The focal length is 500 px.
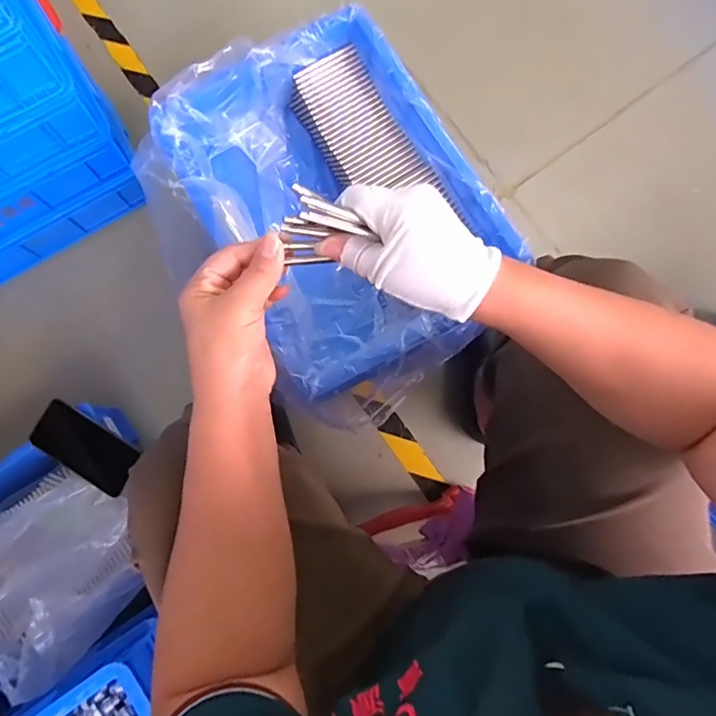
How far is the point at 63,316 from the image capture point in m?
0.867

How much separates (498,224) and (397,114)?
19.3cm

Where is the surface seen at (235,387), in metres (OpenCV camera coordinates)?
(-0.080, 0.019, 0.317)

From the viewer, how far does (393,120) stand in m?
0.632

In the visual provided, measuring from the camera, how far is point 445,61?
1509mm

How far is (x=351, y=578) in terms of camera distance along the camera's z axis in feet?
1.360

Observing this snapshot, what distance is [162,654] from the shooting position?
323 millimetres

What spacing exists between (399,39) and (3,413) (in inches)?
61.70

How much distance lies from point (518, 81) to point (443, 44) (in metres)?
0.272

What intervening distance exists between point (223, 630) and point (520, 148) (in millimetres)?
1545

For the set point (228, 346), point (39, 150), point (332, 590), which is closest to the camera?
point (228, 346)

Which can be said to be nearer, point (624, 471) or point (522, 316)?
point (522, 316)

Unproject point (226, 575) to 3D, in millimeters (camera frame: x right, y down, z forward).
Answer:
(-83, 135, 312)

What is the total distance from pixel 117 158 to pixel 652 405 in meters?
0.760

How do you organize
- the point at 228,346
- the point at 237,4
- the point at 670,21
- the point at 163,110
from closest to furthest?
the point at 228,346 < the point at 163,110 < the point at 237,4 < the point at 670,21

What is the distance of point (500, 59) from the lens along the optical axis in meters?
1.394

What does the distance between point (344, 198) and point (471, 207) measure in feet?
1.059

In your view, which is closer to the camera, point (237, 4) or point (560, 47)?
point (237, 4)

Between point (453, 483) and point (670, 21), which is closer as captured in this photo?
point (453, 483)

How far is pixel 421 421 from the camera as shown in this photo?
0.849 meters

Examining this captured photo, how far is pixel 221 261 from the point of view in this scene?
33.9 cm

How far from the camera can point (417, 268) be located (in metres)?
0.322

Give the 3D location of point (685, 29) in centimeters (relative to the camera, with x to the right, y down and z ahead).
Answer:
(65.5, -66.4, 103.1)
